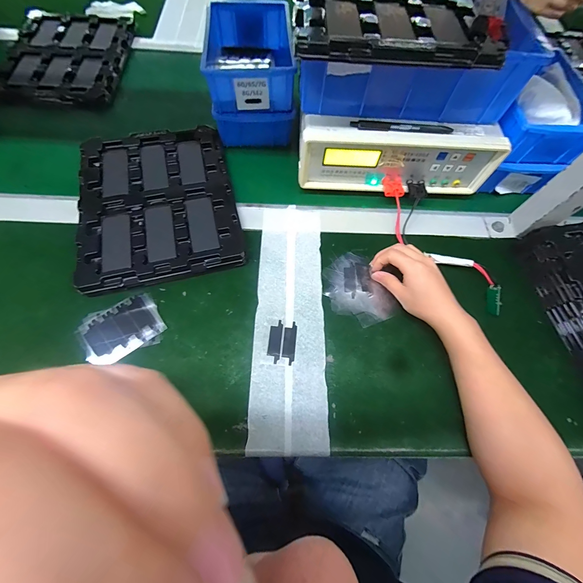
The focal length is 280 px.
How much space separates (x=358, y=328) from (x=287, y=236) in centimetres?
17.2

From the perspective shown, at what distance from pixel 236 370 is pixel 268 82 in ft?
1.32

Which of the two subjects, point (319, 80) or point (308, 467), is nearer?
point (319, 80)

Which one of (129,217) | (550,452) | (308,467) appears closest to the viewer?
(550,452)

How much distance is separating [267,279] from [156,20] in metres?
0.72

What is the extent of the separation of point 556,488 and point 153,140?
679mm

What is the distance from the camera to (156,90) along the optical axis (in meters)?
0.55

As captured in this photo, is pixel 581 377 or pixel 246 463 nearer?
pixel 581 377

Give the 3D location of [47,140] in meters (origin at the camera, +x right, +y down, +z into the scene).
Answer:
(-0.579, -0.359, 0.653)

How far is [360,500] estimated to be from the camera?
460mm

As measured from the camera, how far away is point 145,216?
1.317 feet

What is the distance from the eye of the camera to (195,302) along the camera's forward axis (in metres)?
0.37

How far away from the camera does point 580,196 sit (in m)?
0.35

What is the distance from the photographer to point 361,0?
12.55 inches

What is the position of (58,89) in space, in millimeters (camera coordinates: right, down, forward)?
(-449, -388, 530)

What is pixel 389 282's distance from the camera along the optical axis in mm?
370

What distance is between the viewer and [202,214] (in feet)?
1.33

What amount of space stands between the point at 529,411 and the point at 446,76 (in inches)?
15.42

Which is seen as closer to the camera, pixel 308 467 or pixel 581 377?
pixel 581 377

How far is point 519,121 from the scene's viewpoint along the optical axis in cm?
37.2

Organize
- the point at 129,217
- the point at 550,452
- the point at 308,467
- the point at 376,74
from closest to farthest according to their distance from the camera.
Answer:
1. the point at 550,452
2. the point at 376,74
3. the point at 129,217
4. the point at 308,467

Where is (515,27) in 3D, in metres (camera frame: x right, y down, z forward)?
(0.289, -0.341, 0.356)

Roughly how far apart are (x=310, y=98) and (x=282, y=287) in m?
0.25
